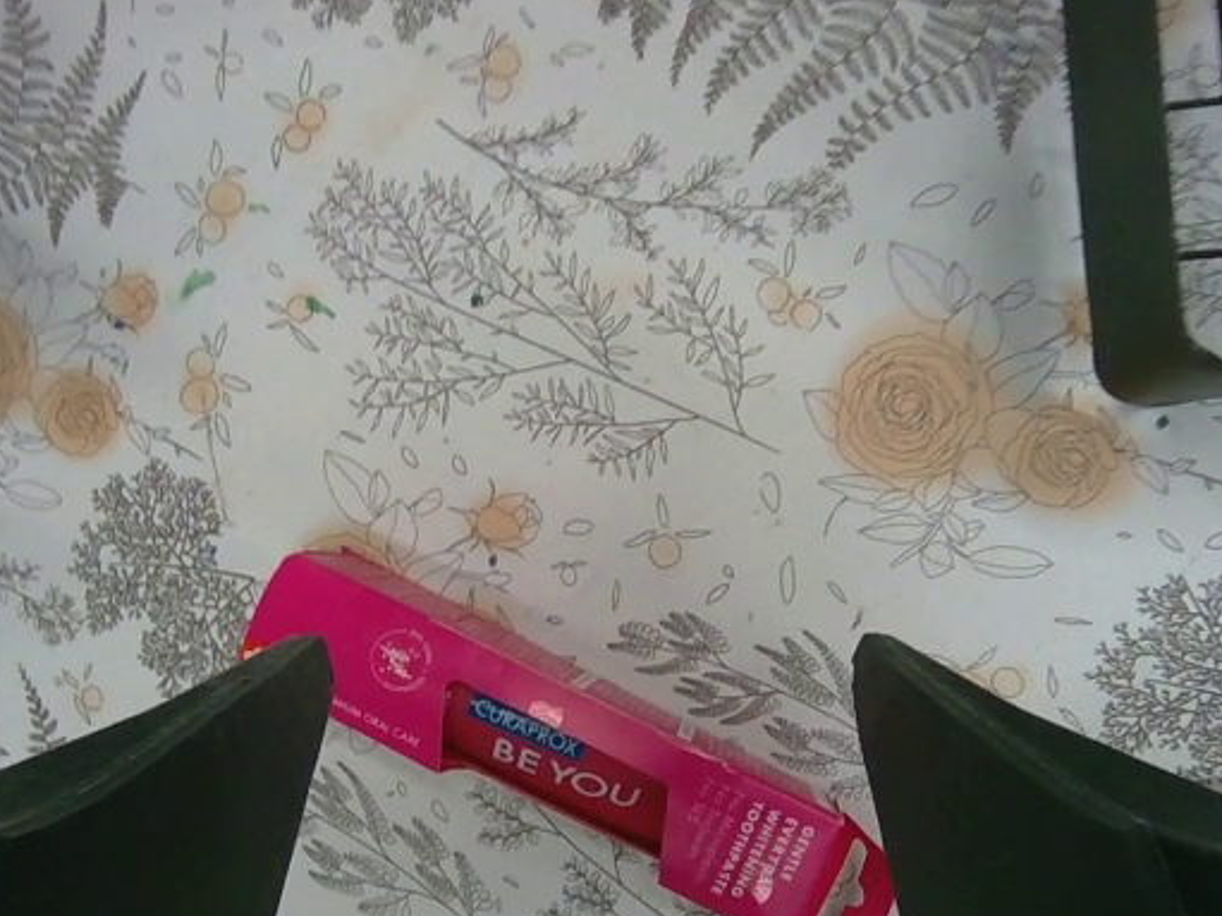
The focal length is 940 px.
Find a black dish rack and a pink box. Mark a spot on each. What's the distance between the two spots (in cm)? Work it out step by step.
Black dish rack: at (1220, 161), depth ≈ 23.5 cm
Pink box: at (455, 692), depth ≈ 24.2 cm
Difference in the image plane ≈ 23.6 cm
Depth difference = 24.2 - 23.5 = 0.7 cm
Distance = √(difference in the image plane² + depth difference²) = √(23.6² + 0.7²) = 23.6 cm
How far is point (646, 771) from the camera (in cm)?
22.9
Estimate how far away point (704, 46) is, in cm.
26.2
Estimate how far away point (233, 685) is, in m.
0.117
